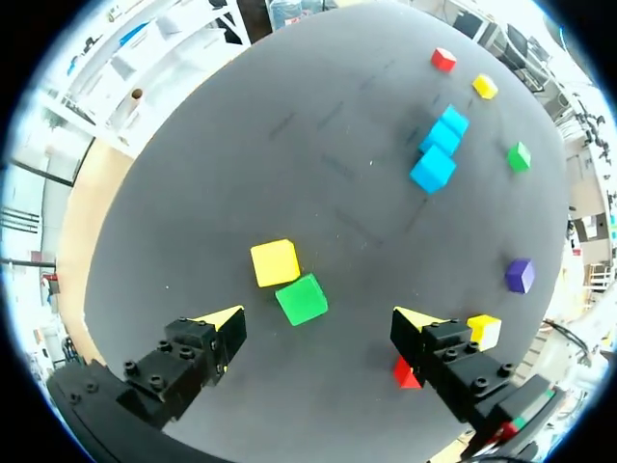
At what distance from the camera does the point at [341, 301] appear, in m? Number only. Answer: 0.171
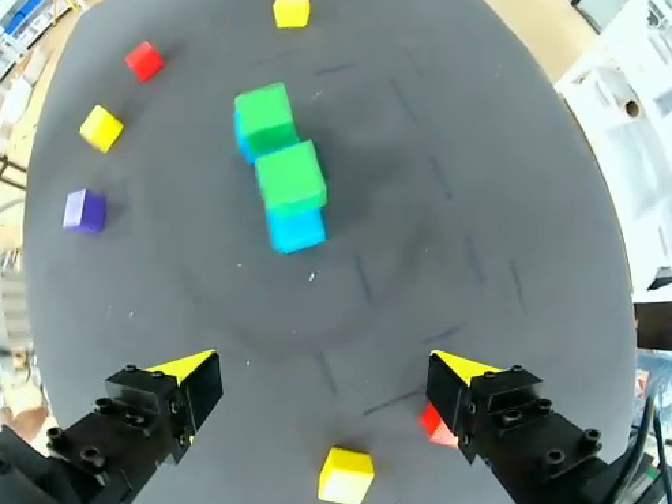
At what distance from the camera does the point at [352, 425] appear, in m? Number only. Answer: 0.181
